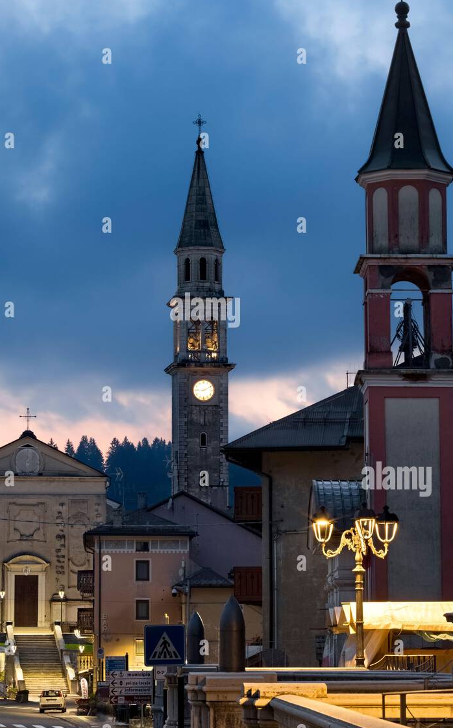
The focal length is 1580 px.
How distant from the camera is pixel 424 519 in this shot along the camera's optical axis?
125 feet

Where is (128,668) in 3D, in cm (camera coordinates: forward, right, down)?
(7423, -459, 1428)

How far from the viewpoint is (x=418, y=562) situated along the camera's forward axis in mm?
37890

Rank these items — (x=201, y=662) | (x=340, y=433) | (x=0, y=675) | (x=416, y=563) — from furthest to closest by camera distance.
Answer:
(x=0, y=675)
(x=340, y=433)
(x=416, y=563)
(x=201, y=662)

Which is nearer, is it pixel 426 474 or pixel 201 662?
pixel 201 662

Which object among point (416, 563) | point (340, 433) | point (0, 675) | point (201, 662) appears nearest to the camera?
point (201, 662)

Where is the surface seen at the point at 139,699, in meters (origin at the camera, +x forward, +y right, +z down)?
(48.97, -2.70, 10.36)

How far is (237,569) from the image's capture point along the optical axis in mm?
55060

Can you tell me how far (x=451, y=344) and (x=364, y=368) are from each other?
2.20m

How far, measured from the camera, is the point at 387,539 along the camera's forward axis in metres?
28.6

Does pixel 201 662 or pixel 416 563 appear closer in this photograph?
pixel 201 662

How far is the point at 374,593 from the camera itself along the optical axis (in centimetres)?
3764

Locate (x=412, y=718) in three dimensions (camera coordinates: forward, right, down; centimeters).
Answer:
(1495, 175, 334)

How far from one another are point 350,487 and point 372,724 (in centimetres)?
3336

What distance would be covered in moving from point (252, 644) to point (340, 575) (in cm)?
2526

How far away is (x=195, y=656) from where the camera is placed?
29485 mm

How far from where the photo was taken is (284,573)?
5173 cm

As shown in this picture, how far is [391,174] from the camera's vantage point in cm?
3884

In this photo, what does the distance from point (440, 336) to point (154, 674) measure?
11658 millimetres

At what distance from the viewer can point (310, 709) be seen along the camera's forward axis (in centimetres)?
1315

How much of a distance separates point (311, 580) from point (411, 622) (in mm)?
20918

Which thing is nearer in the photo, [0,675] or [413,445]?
[413,445]

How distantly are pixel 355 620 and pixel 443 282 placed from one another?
1414 centimetres
